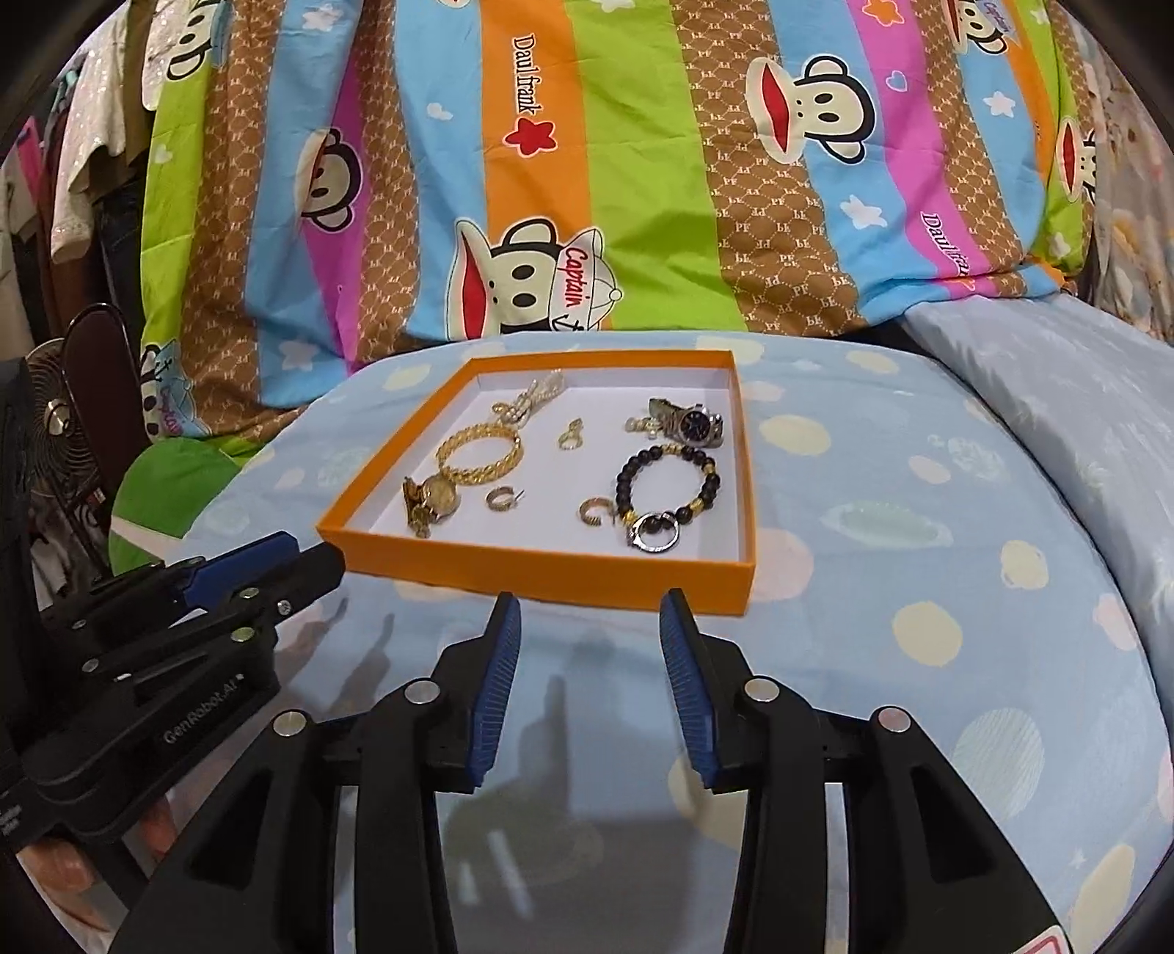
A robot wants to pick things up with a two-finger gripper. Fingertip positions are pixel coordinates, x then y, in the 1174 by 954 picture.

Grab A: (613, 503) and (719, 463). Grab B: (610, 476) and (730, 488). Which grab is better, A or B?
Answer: B

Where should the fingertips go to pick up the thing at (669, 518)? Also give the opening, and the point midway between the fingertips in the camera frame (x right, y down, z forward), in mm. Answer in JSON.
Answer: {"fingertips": [[605, 482], [732, 498]], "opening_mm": 69, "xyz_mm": [41, -2, 237]}

